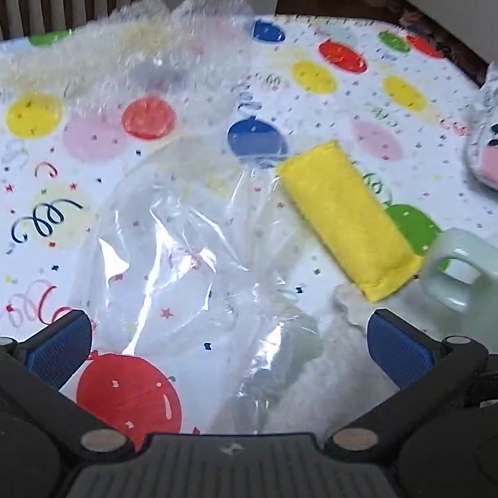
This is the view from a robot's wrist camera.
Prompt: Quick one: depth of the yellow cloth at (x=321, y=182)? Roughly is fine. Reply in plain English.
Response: From where the picture was taken, the yellow cloth at (x=321, y=182) is about 22 centimetres away.

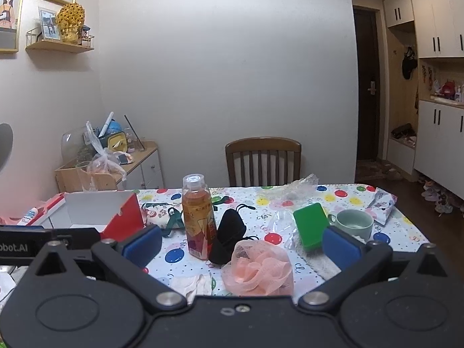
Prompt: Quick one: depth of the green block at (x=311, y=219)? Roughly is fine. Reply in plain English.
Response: From where the picture was taken, the green block at (x=311, y=219) is about 51 centimetres away.

